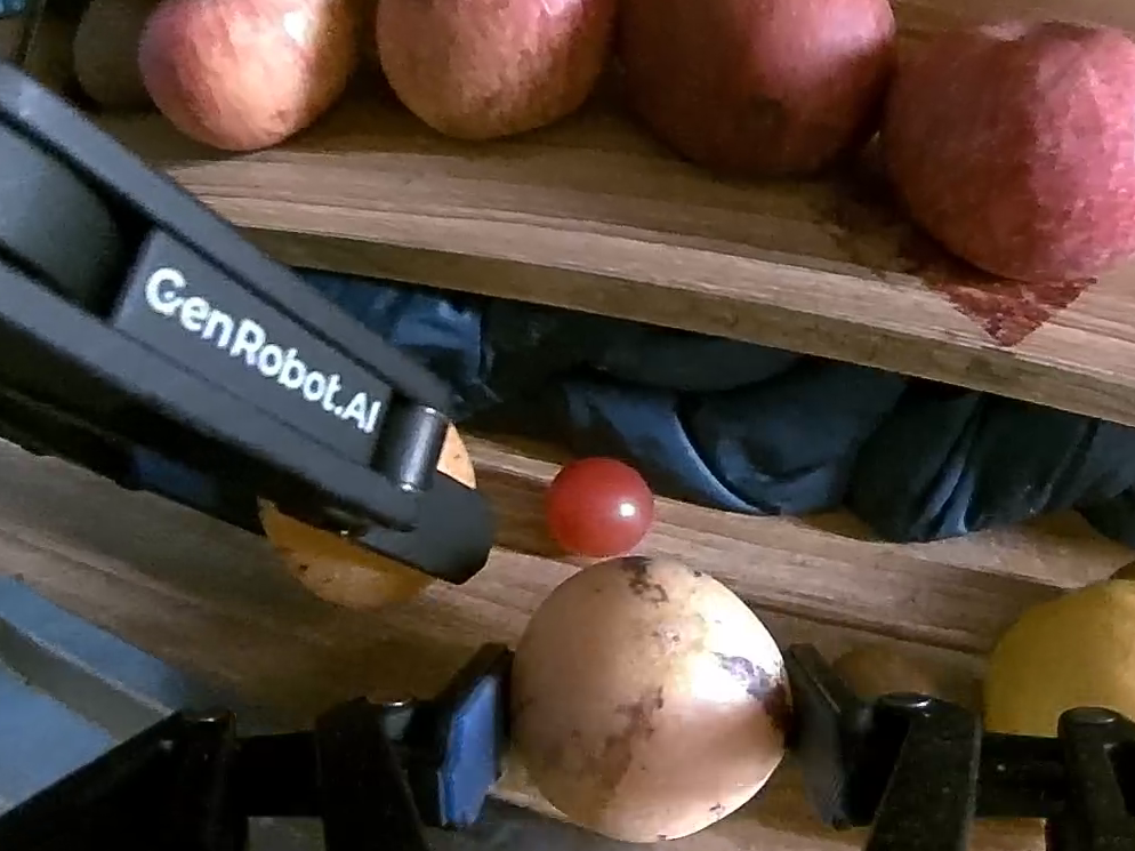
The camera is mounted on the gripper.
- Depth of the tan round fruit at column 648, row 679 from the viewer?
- 11.8 cm
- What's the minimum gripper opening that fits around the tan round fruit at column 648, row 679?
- 4.2 cm
